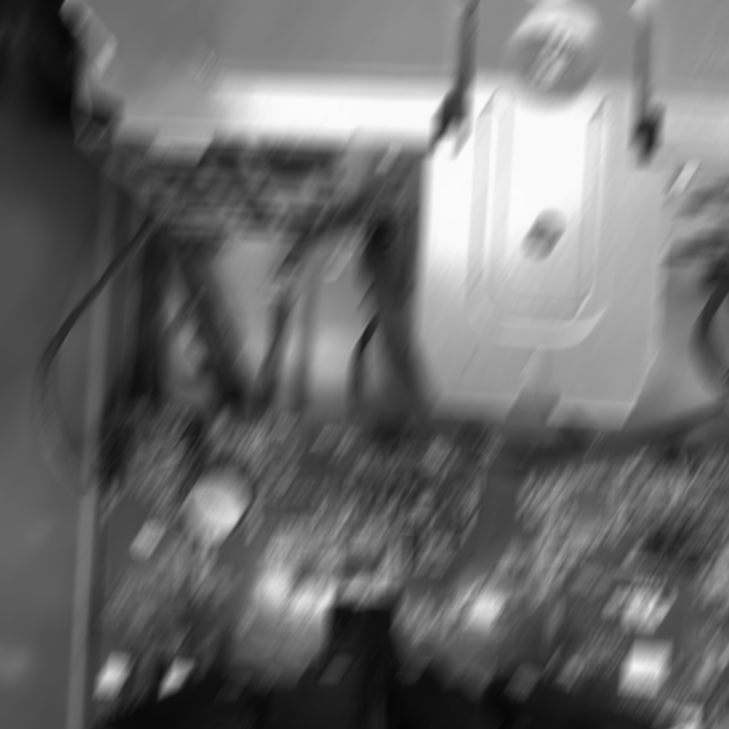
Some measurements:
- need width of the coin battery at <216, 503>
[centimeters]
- roughly 2.1 centimeters
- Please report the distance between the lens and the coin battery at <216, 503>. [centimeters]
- roughly 20.4 centimeters
